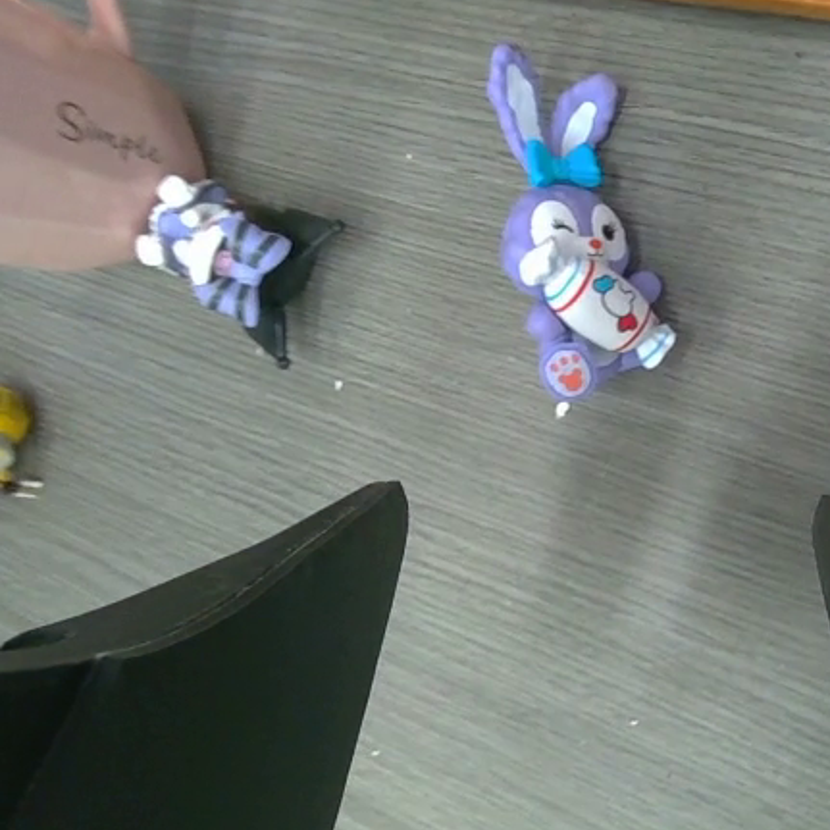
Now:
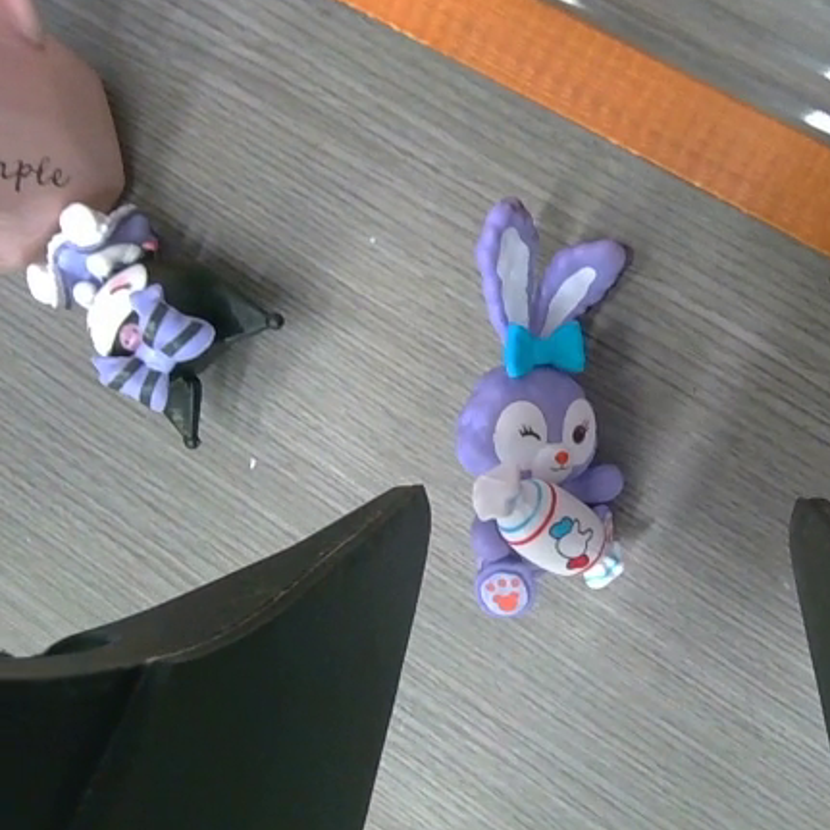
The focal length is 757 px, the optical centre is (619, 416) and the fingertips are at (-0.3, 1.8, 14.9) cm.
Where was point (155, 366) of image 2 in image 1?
[245, 280]
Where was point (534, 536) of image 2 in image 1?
[580, 292]
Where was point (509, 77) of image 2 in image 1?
out of view
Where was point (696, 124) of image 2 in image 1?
out of view
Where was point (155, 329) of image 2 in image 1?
[240, 244]
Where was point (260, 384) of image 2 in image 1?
[335, 311]
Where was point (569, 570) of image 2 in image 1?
[621, 336]
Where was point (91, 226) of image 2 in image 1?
[183, 189]
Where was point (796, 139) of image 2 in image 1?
out of view
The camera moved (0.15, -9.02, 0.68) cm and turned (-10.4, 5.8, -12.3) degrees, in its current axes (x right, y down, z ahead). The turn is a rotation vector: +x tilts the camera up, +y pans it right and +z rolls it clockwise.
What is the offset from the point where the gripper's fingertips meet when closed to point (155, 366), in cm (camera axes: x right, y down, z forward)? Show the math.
Same point in image 1: (245, 280)
Lens distortion: small
Corrected for the turn = (245, 280) rotated by (10.4, -5.8, 12.3) degrees = (176, 23)
Shift in y = 23 - 366 = -343 px
Pixels from centre = 23 - 416 = -393 px
Depth = (focal length · move down - pixels from centre · move ahead) / shift = (757 · (-9.02) - (-393) · 0.68) / (-343) = (-6828.14 - (-267.24)) / (-343) = -6560.9 / (-343) = 19.1 cm
Right of the camera ≈ -11.9 cm
Down from the camera ≈ -1.3 cm
Offset = (right, down, depth) - fingertips = (-11.9, -1.3, 19.1) - (-0.3, 1.8, 14.9) = (-11.6, -3.1, 4.2) cm
Between the fingers? no
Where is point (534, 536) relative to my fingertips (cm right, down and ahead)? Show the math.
Same point in image 1: (580, 292)
Lens distortion: small
Corrected for the turn = (580, 292) rotated by (10.4, -5.8, 12.3) degrees = (543, 130)
Shift in y = 130 - 536 = -406 px
Pixels from centre = 130 - 416 = -286 px
Depth = (focal length · move down - pixels from centre · move ahead) / shift = (757 · (-9.02) - (-286) · 0.68) / (-406) = (-6828.14 - (-194.48)) / (-406) = -6633.66 / (-406) = 16.3 cm
Right of the camera = (x - centre x) · depth / focal length = (534 - 619) · 16.3 / 757 = -1.8 cm
Down from the camera = (y - centre y) · depth / focal length = (536 - 416) · 16.3 / 757 = 2.6 cm
Offset = (right, down, depth) - fingertips = (-1.8, 2.6, 16.3) - (-0.3, 1.8, 14.9) = (-1.5, 0.8, 1.4) cm
Between the fingers? maybe
